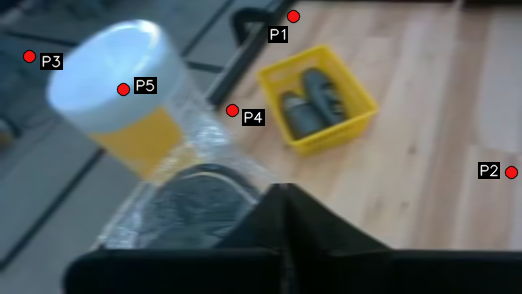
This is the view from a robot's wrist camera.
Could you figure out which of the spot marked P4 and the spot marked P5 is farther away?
spot marked P4

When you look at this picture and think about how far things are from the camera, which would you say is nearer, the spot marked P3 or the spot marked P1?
spot marked P1

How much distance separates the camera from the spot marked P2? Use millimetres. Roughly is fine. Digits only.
282

